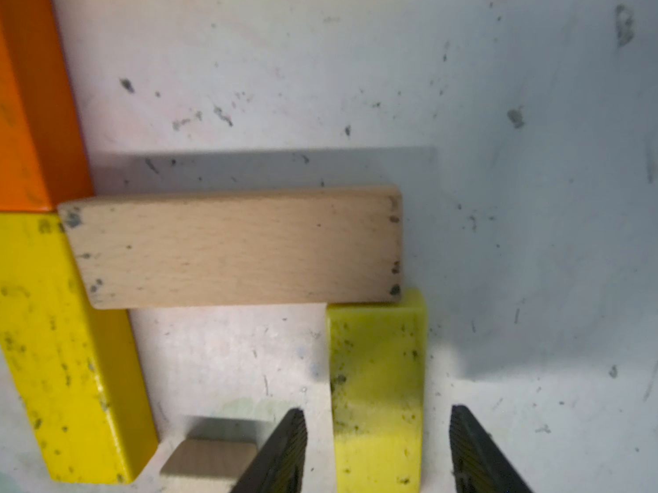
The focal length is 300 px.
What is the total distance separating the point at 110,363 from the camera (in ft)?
0.346

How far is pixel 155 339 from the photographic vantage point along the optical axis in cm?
11.4

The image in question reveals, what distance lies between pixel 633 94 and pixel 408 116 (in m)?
0.061

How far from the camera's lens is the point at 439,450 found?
0.111 meters

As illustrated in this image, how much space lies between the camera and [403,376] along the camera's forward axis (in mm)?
87

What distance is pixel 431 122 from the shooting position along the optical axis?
0.081 meters

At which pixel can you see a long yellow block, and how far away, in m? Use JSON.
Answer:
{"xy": [57, 342], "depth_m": 0.101}

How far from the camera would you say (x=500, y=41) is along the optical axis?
0.073 meters

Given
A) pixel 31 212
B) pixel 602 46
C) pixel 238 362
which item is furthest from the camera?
pixel 238 362

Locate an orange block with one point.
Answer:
[2,94]

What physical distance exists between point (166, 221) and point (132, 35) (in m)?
0.047

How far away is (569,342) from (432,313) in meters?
0.049

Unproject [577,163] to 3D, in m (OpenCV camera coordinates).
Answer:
(0.072, -0.022, 0.077)

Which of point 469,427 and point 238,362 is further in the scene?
point 238,362

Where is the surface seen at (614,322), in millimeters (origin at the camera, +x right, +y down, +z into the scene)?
(96, 24, 87)

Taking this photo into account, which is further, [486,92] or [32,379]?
[32,379]

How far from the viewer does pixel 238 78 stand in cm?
8.6

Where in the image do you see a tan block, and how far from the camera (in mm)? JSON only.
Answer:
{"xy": [235, 246], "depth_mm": 85}

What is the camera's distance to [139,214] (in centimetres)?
8.5

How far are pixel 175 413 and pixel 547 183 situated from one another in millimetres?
150
